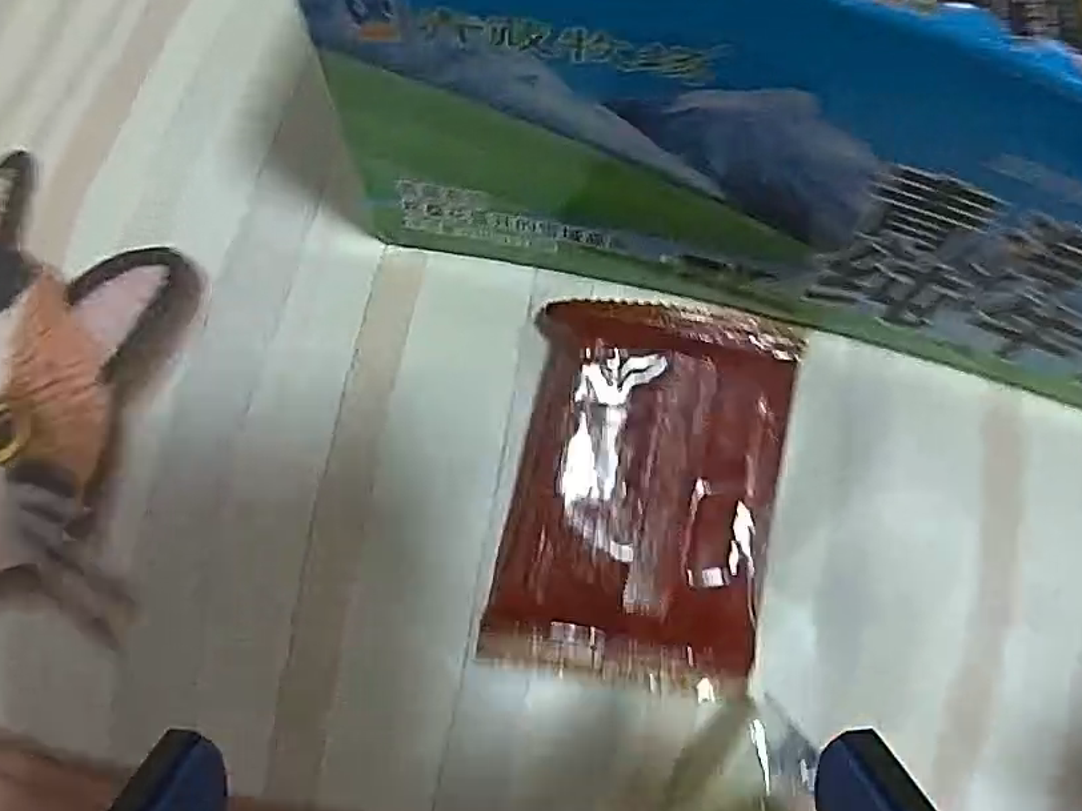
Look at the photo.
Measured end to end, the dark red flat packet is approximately 8.7 cm.
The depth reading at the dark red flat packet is 18.5 cm.
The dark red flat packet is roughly 5.9 cm across.
